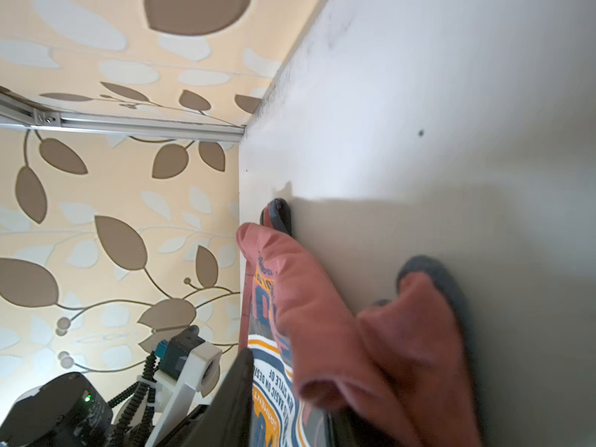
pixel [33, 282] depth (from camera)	55.0 cm
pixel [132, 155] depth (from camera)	58.5 cm
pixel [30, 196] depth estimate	52.9 cm
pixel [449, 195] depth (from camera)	7.2 cm
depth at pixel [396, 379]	7.1 cm
